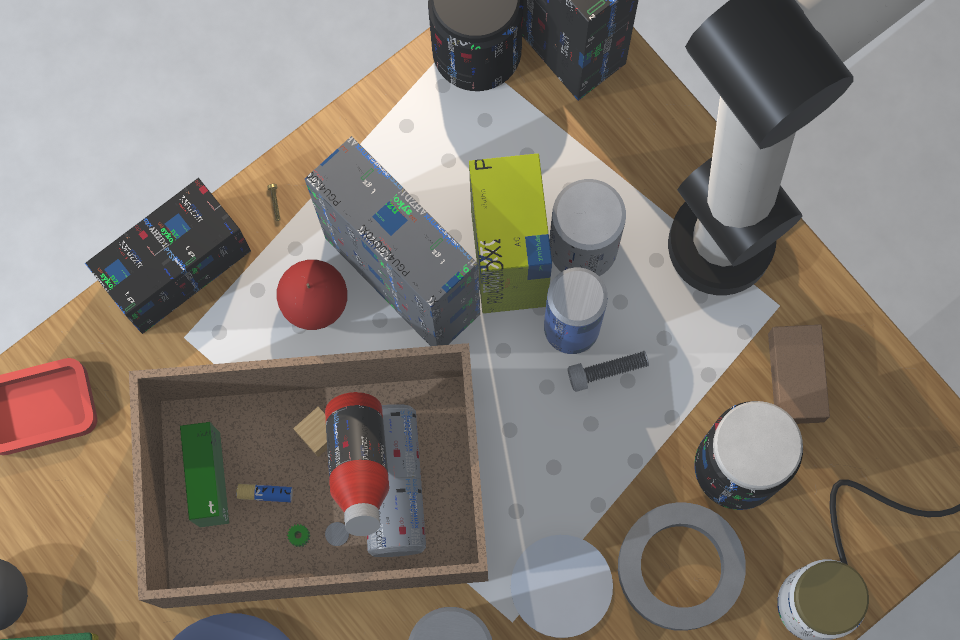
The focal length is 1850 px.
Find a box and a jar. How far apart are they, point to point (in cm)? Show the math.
Box: pixel (510, 232), depth ≈ 159.5 cm
Jar: pixel (748, 455), depth ≈ 158.0 cm
Gap across the image ≈ 28.0 cm
Depth gap = 159.5 - 158.0 = 1.5 cm
Distance = √(gap across the image² + depth gap²) = √(28.0² + 1.5²) = 28.0 cm
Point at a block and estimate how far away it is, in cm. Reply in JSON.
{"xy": [313, 431], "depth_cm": 169.6}
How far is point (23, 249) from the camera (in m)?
2.556
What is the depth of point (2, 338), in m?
2.530
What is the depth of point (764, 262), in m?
1.725
